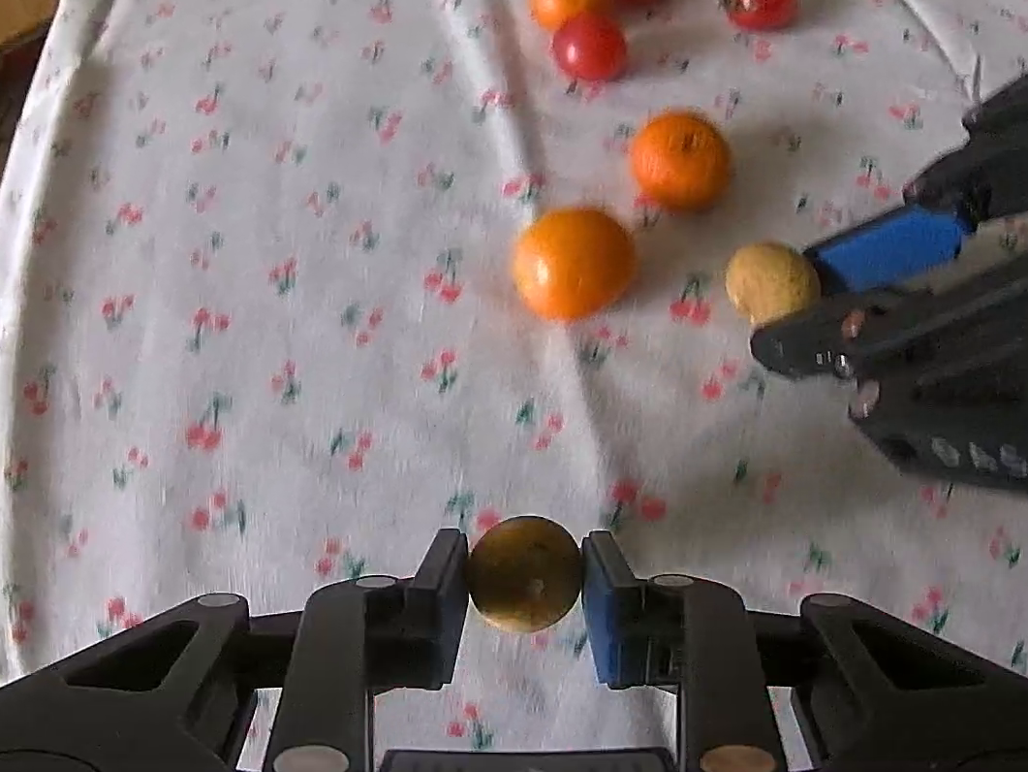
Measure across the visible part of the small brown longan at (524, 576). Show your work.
True size ≈ 2.4 cm
Edges: (524, 516), (524, 633)
Size in pixels = 633 − 516 = 117 px
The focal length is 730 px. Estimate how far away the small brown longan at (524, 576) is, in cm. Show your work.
Depth = focal length × true size ÷ size in pixels = 730 × 2.4 ÷ 117 = 15.0 cm
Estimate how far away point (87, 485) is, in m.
0.199
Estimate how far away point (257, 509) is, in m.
0.193
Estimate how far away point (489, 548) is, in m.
0.141
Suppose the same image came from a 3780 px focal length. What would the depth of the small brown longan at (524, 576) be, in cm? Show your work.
Depth = focal length × true size ÷ size in pixels = 3780 × 2.4 ÷ 117 = 77.5 cm
